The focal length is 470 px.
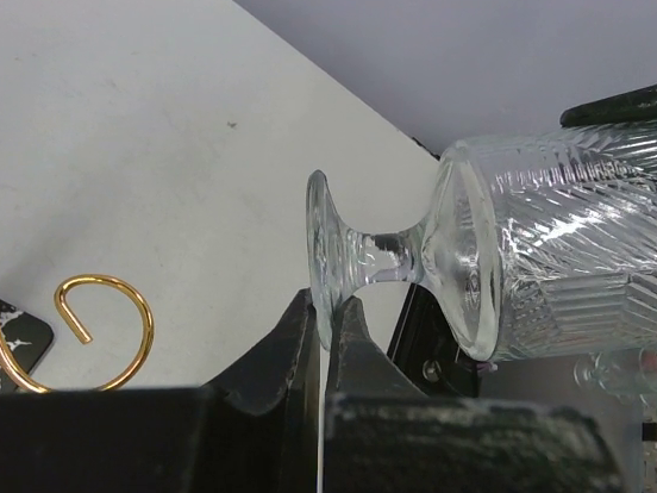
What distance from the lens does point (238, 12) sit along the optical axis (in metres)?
0.663

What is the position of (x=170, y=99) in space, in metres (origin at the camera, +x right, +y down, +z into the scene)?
(-0.190, -0.177, 0.569)

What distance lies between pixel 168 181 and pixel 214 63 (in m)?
0.187

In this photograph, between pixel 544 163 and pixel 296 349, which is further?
pixel 544 163

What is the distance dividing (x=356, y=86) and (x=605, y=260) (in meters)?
0.694

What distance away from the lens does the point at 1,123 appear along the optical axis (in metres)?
0.473

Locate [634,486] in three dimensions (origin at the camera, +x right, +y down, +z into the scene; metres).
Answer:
(0.494, 0.386, 0.725)

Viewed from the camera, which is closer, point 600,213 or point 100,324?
point 600,213

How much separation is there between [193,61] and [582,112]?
56.0 cm

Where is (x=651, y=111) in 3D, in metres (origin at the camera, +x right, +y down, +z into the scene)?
(0.091, -0.038, 0.128)

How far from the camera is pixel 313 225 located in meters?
0.137

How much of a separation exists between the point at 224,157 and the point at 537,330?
504 mm

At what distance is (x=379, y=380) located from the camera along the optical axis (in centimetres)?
7.9

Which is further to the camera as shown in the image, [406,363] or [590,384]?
[590,384]

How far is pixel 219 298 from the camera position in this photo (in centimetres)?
51.8

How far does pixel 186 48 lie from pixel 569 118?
569 mm

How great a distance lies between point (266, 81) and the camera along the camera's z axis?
64.5 cm

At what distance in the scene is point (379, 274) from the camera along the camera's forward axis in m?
0.143

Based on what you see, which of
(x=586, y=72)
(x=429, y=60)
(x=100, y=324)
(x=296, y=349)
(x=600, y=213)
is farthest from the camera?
(x=429, y=60)

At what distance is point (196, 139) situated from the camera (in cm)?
56.7

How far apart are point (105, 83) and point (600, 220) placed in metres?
0.558

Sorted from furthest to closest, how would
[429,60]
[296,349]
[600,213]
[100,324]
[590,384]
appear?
[590,384] → [429,60] → [100,324] → [600,213] → [296,349]

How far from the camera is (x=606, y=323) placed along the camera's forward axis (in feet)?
0.409
